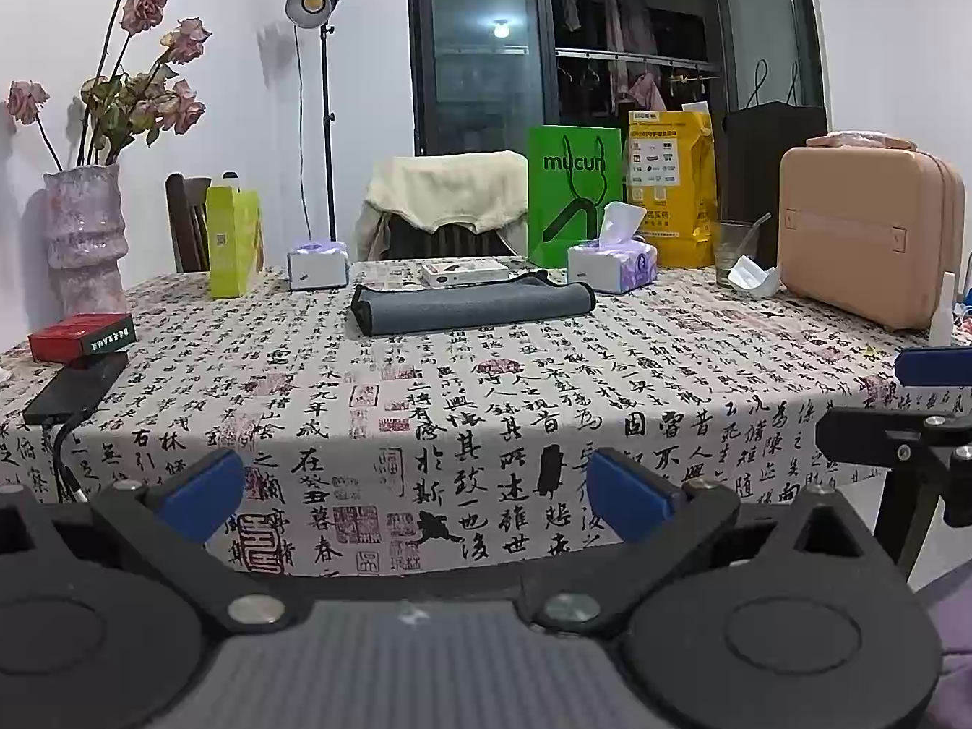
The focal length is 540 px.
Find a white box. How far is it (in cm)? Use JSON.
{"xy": [316, 266], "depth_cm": 88.7}
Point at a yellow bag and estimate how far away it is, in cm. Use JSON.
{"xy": [670, 145], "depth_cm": 93.1}
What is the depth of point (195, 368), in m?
0.537
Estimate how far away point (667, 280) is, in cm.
85.7
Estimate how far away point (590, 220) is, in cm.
99.3
